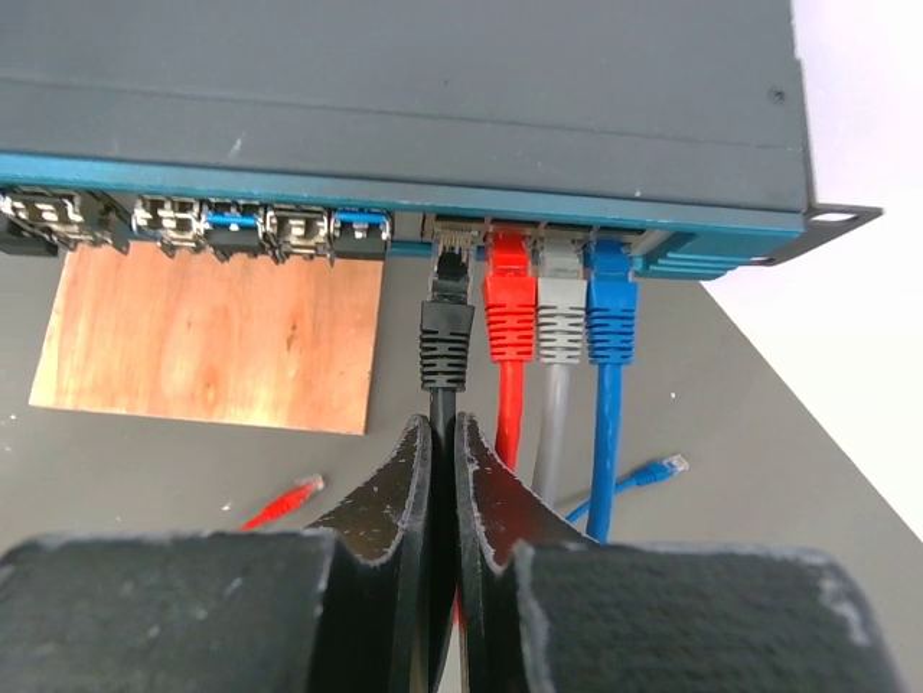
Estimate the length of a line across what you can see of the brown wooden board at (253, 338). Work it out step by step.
True size ≈ 22.1 cm
Opposite edges: (50, 321), (372, 348)
Size in pixels = √((372 - 50)² + (348 - 321)²) = 323 px
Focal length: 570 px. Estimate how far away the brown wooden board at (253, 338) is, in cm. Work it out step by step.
Depth = focal length × true size / size in pixels = 570 × 22.1 / 323 = 39.0 cm
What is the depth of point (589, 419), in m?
0.44
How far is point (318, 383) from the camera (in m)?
0.40
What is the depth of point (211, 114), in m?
0.12
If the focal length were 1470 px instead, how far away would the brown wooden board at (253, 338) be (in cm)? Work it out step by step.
Depth = focal length × true size / size in pixels = 1470 × 22.1 / 323 = 100.6 cm
